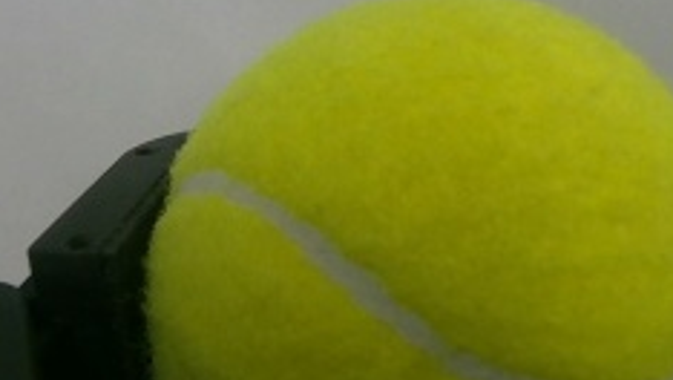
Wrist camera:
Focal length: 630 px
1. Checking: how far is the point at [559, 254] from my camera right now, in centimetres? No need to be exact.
Somewhere near 6 cm.
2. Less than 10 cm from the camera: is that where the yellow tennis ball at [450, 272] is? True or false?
True.
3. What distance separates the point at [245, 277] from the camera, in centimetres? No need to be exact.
The point at [245, 277] sits about 6 cm away.
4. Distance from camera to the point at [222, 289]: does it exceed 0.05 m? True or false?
True.
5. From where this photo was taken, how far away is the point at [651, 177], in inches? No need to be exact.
Roughly 2 in from the viewpoint.
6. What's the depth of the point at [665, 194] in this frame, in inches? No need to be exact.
It's roughly 2 in from the lens.
